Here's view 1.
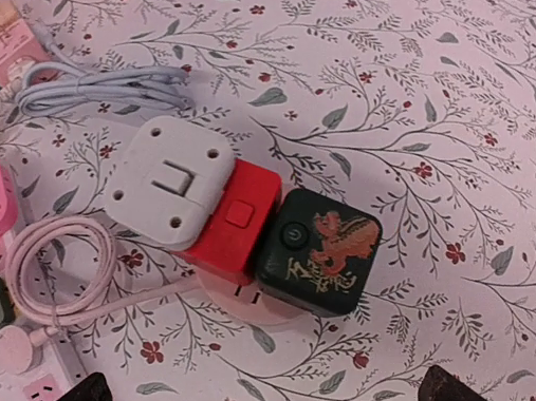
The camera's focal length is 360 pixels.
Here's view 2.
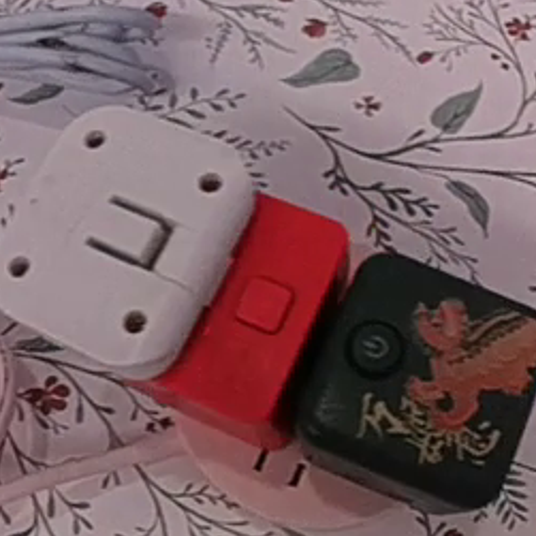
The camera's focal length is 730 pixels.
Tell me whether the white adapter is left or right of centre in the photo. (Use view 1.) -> left
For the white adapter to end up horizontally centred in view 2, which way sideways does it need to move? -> right
